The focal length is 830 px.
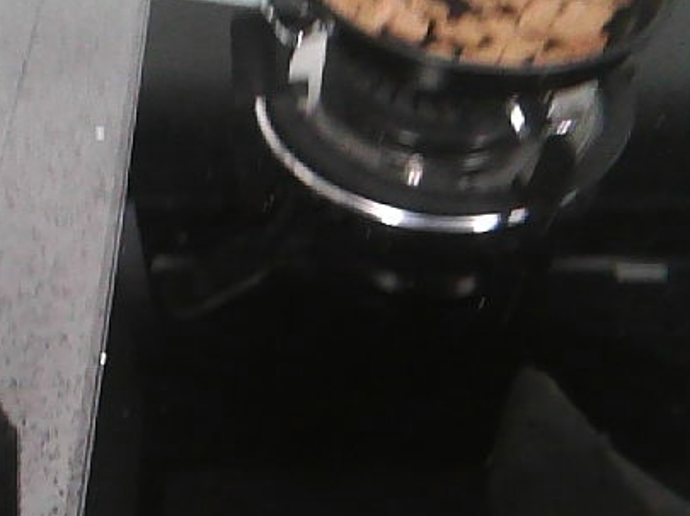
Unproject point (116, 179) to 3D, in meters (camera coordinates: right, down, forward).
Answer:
(-0.107, -0.037, 0.385)

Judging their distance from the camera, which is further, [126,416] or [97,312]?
[97,312]

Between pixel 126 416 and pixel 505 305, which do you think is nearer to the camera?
pixel 126 416

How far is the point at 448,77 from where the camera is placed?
0.32 metres

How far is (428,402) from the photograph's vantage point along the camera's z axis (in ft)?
1.06

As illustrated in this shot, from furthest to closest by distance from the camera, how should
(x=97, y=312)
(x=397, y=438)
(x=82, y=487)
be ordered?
(x=97, y=312)
(x=397, y=438)
(x=82, y=487)

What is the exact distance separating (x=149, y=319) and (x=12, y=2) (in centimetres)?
23.2

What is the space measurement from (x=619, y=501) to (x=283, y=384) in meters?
0.24

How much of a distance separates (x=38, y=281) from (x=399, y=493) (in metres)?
0.17

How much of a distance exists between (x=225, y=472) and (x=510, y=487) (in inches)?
8.06

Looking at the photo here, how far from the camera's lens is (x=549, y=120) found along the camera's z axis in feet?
1.11

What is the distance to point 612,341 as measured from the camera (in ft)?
1.14

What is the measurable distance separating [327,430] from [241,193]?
12.4 cm

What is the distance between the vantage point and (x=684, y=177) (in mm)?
408

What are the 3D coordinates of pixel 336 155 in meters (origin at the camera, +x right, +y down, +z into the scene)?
(-0.004, -0.046, 0.379)

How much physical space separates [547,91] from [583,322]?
3.79 inches

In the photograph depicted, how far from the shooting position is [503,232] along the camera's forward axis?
0.38m

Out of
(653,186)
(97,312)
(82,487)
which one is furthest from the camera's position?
(653,186)

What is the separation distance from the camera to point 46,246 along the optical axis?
1.176ft

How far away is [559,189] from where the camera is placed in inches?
14.55

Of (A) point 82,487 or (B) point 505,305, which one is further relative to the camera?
(B) point 505,305

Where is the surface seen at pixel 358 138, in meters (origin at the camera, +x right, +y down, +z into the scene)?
(0.006, -0.055, 0.390)

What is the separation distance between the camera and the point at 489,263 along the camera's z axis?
14.47 inches
